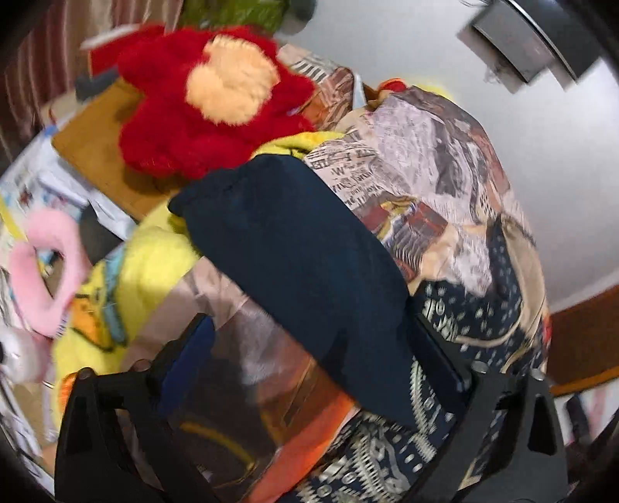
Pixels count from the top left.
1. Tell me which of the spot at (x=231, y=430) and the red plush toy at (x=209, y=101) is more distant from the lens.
red plush toy at (x=209, y=101)
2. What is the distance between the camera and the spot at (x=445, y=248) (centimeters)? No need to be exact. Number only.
27
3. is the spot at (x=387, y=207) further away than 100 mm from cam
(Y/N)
Y
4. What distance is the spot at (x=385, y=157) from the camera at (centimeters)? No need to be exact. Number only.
28
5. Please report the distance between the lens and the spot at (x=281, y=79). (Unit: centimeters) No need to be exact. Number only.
27
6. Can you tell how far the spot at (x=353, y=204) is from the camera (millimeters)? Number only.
226
